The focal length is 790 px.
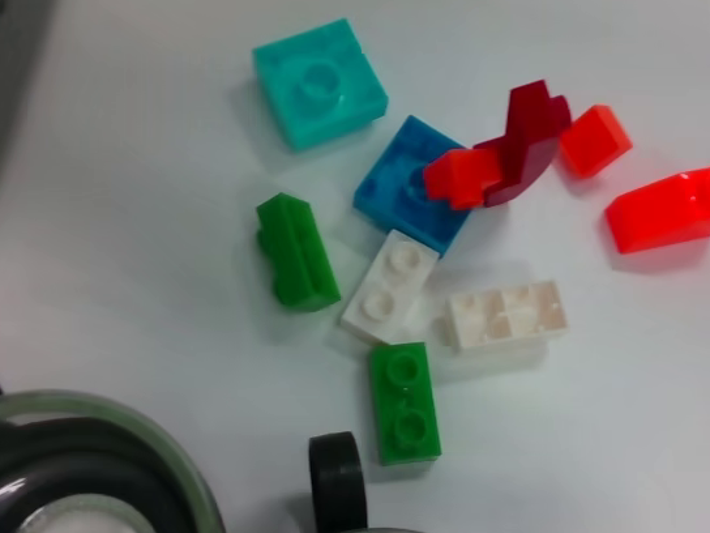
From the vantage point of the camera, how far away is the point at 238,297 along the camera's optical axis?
22.7 cm

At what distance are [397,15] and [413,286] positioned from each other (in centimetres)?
9.8

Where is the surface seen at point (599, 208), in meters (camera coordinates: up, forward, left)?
(0.018, 0.247, -0.075)

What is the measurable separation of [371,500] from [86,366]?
8.5 centimetres

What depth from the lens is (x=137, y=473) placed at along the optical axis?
19.1 cm

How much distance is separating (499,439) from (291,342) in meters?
0.064

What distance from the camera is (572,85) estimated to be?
262mm

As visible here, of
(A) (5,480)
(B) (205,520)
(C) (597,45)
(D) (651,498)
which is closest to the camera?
(B) (205,520)

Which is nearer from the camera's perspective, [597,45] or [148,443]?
[148,443]

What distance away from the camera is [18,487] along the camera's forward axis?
0.629 ft

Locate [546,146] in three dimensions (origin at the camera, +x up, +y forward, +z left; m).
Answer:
(0.031, 0.205, -0.049)

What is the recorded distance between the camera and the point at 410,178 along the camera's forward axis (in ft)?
0.770

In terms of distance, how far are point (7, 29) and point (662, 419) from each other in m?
0.208

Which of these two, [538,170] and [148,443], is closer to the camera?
[148,443]

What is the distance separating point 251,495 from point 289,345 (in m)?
0.042

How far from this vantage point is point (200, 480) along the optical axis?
0.539 feet

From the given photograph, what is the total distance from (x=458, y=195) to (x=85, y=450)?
0.117 metres

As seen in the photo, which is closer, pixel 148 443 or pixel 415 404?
pixel 148 443

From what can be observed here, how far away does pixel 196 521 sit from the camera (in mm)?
165

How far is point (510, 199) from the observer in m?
0.243

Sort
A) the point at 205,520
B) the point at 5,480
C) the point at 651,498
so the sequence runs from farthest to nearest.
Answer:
1. the point at 651,498
2. the point at 5,480
3. the point at 205,520

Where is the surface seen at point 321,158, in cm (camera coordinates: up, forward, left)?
(3.3, 24.5, 1.0)

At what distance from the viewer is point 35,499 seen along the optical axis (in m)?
0.195
